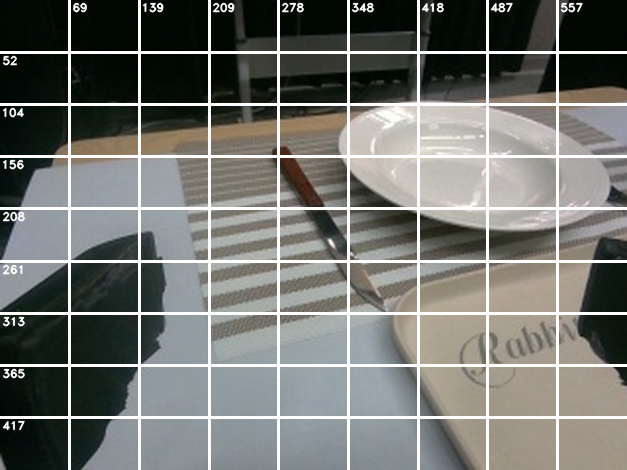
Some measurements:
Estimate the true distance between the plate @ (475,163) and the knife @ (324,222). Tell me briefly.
Close to 16.8 centimetres.
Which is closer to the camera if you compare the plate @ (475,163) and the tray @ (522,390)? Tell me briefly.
The nearer one is the tray.
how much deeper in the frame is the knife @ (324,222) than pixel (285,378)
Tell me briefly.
It's 9.7 centimetres deeper.
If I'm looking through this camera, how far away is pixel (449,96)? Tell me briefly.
228.6 centimetres from the camera.
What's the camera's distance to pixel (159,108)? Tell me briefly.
That's 178.6 centimetres.
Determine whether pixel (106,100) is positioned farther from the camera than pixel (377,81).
No
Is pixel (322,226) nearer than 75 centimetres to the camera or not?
Yes
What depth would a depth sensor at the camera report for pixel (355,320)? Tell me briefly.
It's 24.9 centimetres away.
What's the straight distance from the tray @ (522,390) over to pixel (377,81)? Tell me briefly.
I'd say 234.6 centimetres.
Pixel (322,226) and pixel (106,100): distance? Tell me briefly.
Around 193.3 centimetres.
